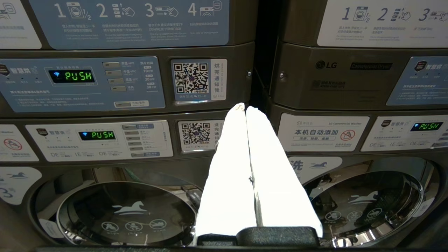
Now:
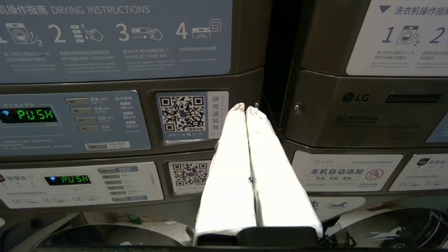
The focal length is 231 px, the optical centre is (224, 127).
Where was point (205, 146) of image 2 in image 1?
[209, 107]
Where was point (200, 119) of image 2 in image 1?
[204, 82]
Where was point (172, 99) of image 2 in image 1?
[183, 65]
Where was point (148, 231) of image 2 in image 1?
[159, 190]
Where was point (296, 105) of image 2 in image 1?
[281, 74]
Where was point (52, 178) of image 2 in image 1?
[84, 133]
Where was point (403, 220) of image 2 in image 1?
[376, 183]
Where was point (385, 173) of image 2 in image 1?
[356, 134]
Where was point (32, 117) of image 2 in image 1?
[75, 78]
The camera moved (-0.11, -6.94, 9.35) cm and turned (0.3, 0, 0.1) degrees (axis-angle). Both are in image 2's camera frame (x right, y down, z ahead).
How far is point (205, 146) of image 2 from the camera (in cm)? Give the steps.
In image 1: (209, 107)
Lens distortion: small
With the camera's turn undone = (209, 107) rotated by (-0.3, 0, -0.1) degrees = (209, 108)
Shift in y = 108 - 146 = -38 px
Pixels from centre = 108 - 127 = -19 px
Depth = (focal length * move down - pixels from centre * move ahead) / shift = (231 * (-6.94) - (-19) * 9.35) / (-38) = (-1603.14 - (-177.65)) / (-38) = -1425.49 / (-38) = 37.5 cm
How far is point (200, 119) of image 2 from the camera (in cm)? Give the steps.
In image 1: (204, 82)
Lens distortion: small
With the camera's turn undone = (204, 82) rotated by (-0.3, 0, -0.1) degrees = (204, 83)
Shift in y = 83 - 119 = -36 px
Pixels from centre = 83 - 127 = -44 px
Depth = (focal length * move down - pixels from centre * move ahead) / shift = (231 * (-6.94) - (-44) * 9.35) / (-36) = (-1603.14 - (-411.4)) / (-36) = -1191.74 / (-36) = 33.1 cm
